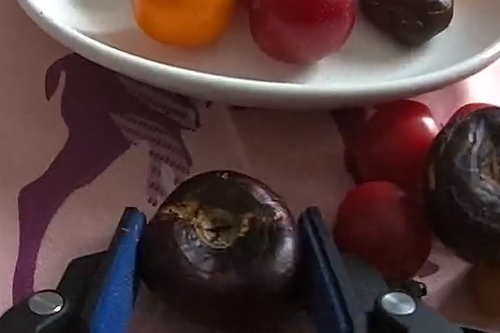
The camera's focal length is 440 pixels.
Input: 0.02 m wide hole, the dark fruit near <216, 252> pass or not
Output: No
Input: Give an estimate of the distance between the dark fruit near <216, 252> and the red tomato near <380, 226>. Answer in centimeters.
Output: 4.3 cm
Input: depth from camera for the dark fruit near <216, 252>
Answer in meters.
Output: 0.102 m
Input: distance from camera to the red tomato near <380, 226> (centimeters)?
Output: 10.9 cm
